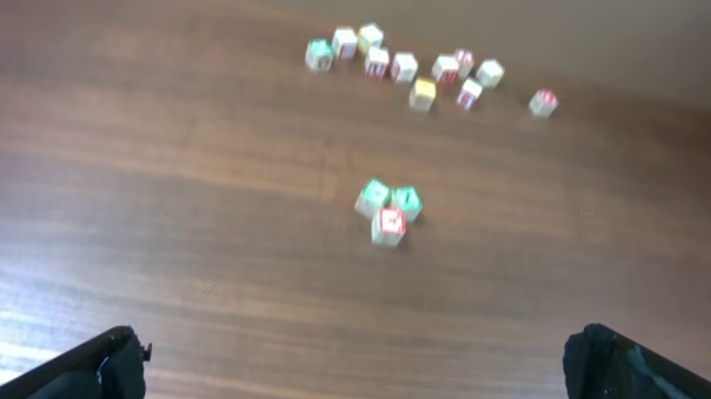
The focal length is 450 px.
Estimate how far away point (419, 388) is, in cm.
43.4
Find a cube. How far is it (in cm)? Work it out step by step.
Location: (388, 222)
Edges: (389, 207), (389, 246)
Span in the image = 246 - 207 = 39 px
Actual span ≈ 4.5 cm
Depth = focal length * actual span / span in the image = 450 * 4.5 / 39 = 51.9 cm
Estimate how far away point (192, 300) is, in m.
0.426
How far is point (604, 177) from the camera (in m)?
0.715
